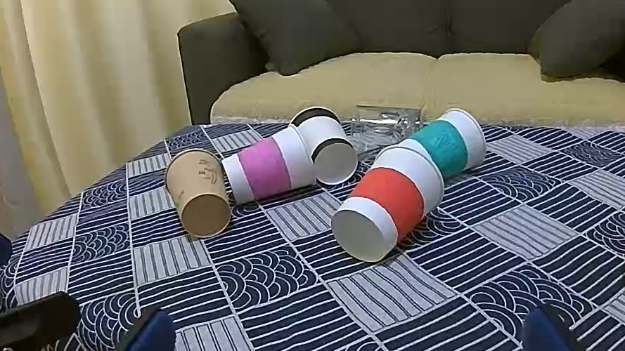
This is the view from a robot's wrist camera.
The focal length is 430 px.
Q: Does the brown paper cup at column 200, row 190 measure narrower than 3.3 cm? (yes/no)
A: no
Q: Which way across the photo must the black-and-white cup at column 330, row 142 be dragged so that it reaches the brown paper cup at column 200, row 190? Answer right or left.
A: left
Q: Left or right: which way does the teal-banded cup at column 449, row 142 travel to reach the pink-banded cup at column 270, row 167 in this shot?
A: left
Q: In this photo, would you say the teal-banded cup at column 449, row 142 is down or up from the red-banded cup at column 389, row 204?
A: up
